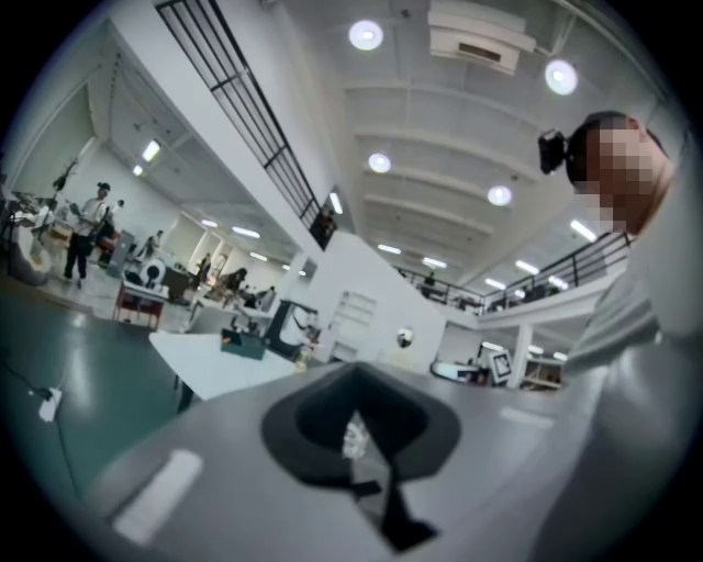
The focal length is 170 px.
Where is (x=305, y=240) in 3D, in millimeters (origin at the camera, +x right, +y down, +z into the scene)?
(-1114, -958, 3841)

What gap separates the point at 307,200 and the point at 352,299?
2670 millimetres

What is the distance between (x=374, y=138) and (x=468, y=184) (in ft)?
10.51

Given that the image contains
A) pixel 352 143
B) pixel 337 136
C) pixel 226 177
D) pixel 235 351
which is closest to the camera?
pixel 235 351

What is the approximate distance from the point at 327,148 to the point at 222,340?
4.50 m

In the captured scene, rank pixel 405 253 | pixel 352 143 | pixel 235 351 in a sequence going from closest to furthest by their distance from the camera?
pixel 235 351 < pixel 352 143 < pixel 405 253

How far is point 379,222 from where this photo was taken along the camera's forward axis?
23.432ft

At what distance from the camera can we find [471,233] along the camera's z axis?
5.44 meters

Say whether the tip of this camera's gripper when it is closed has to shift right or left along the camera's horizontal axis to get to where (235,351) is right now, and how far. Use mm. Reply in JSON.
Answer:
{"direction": "left", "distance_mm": 626}

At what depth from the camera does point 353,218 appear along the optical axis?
6.05m

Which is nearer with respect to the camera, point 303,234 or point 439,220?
point 303,234

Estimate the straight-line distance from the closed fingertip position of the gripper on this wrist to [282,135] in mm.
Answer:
3536

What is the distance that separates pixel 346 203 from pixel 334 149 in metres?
1.91

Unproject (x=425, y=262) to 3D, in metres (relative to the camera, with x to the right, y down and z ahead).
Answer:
(3.844, -0.941, 8.270)

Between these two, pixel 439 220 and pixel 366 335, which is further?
pixel 439 220

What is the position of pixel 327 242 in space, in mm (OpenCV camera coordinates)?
(-763, -1210, 5059)

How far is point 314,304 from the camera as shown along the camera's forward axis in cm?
433.9

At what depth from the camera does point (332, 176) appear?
4.24 m

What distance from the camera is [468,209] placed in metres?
4.81

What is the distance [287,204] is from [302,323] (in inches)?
91.88

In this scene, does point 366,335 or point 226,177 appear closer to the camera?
point 226,177

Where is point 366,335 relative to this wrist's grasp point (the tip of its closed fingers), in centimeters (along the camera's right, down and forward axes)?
(33.1, 128.1, 381.3)

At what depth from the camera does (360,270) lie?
444.7 centimetres

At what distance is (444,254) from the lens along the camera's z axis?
7.20 m

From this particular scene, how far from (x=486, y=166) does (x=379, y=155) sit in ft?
9.99

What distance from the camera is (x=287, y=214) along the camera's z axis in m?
2.98

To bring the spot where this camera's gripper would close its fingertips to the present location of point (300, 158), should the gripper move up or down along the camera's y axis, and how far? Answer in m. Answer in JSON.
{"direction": "up", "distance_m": 2.615}
